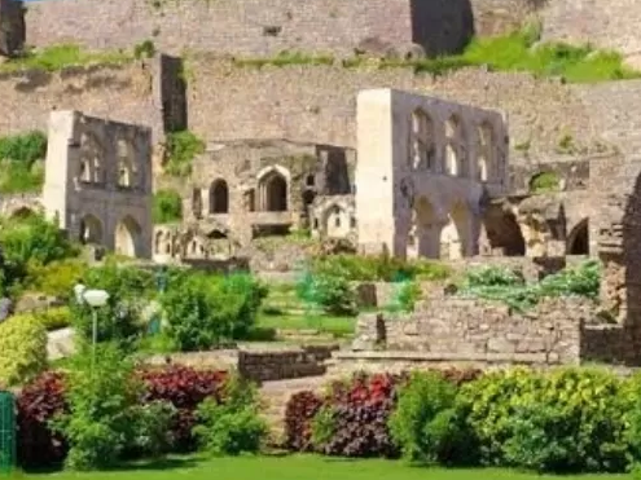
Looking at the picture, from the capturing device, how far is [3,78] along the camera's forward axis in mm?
61464

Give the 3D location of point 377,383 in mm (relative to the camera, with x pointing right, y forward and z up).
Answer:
(641, 18205, -1613)

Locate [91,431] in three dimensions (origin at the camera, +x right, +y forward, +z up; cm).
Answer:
(-241, 1713, -201)

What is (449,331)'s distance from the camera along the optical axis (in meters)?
21.4

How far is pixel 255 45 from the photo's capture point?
60.2 m

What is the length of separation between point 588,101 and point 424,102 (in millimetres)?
9470

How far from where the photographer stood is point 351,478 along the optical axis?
1609cm

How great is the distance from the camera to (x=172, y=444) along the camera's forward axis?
18744 mm

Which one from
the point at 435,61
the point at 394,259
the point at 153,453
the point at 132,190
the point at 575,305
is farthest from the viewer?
the point at 435,61

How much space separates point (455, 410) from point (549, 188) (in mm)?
26347

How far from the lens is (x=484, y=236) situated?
42198 millimetres

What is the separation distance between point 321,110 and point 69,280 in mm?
25235

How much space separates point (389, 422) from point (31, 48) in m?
51.0

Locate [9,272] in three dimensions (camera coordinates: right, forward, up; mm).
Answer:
(-6226, 32621, -645)

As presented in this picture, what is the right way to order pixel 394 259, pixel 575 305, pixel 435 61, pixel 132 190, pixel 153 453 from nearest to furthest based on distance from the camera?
pixel 153 453, pixel 575 305, pixel 394 259, pixel 132 190, pixel 435 61

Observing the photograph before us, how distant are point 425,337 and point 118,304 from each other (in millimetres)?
6561

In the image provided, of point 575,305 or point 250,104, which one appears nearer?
point 575,305

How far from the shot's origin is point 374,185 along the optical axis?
3871cm

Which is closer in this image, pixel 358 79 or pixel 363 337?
pixel 363 337

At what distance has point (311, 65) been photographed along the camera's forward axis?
56.3m

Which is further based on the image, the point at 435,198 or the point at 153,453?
the point at 435,198

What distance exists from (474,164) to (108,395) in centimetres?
2625

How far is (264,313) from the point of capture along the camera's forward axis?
95.4 ft
